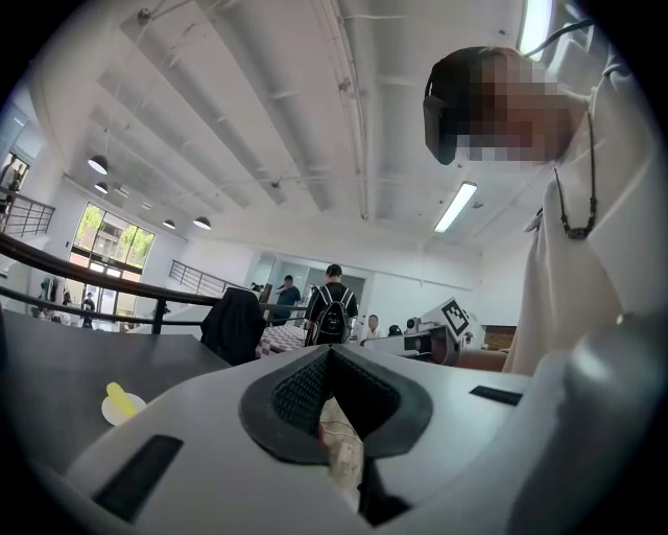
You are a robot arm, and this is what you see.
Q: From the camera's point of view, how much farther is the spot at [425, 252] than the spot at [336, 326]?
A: The spot at [425, 252] sits deeper in the scene than the spot at [336, 326], by 2.18 m.
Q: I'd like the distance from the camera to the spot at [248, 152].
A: The camera sees the spot at [248, 152] at a depth of 2.64 m.
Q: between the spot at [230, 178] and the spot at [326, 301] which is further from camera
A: Comparing how far the spot at [230, 178] and the spot at [326, 301] are from the camera, the farther is the spot at [230, 178].
